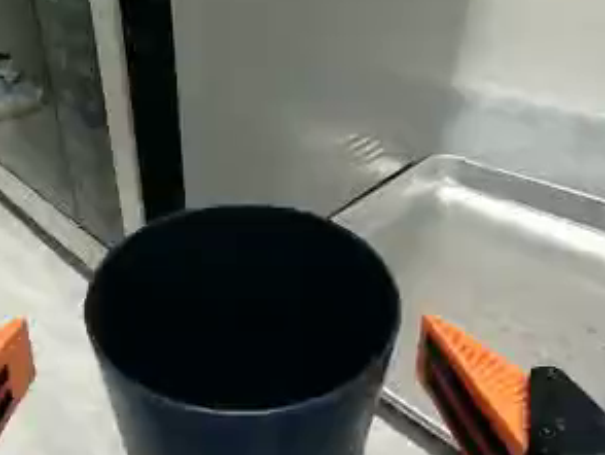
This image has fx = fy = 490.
(1) The shallow metal tray @ [529, 274] — depth?
Solution: 420 mm
(2) which is deeper pixel [484, 404] or pixel [23, 453]
Solution: pixel [23, 453]
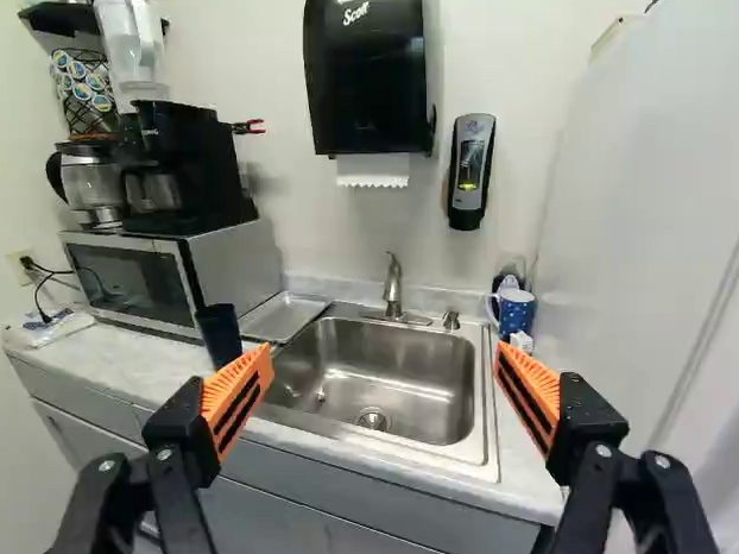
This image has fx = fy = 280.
(3) The soap dispenser @ [471, 172] — depth?
Solution: 731 mm
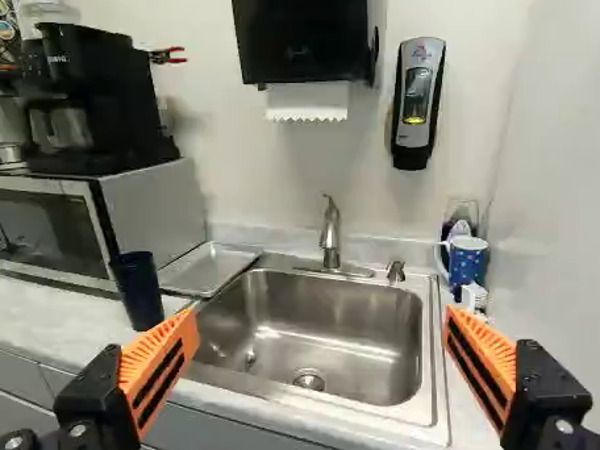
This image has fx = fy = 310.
(4) The metal tray @ [208, 271] — depth?
Solution: 966 mm
